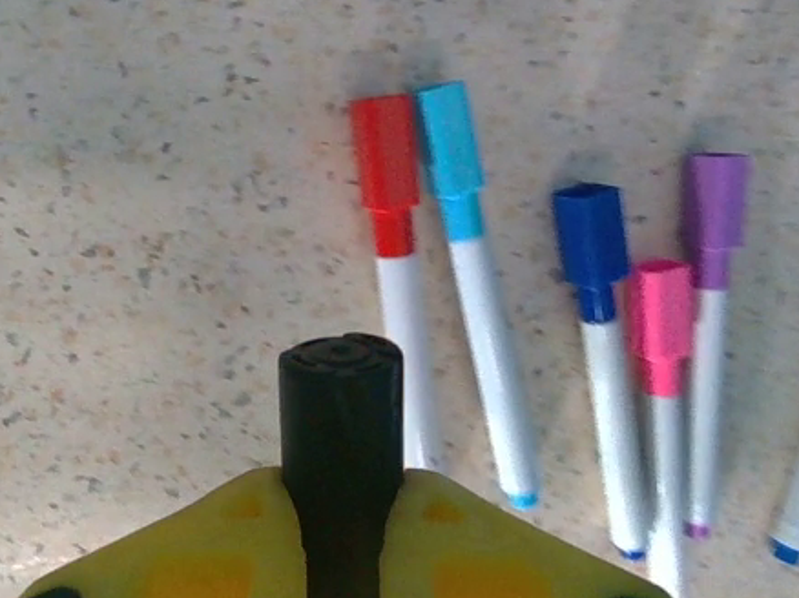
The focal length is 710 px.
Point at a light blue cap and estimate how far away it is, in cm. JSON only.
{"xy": [451, 157], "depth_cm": 15.2}
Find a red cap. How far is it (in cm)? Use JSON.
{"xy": [382, 119], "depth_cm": 14.7}
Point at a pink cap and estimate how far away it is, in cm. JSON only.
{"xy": [663, 283], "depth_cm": 17.7}
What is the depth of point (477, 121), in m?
0.166
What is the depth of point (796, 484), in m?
0.210
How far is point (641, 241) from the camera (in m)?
0.185
